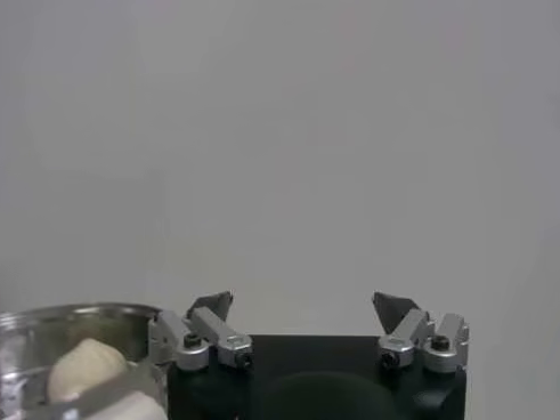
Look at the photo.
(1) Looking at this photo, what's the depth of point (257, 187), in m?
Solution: Approx. 0.549 m.
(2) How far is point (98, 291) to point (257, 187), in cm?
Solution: Approx. 39.8 cm.
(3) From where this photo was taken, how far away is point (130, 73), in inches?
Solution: Approx. 25.9 in.
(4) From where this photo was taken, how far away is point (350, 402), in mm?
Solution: Approx. 124 mm.
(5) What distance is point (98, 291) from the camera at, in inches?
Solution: Approx. 28.2 in.
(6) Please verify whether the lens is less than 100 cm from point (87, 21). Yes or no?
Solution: Yes.
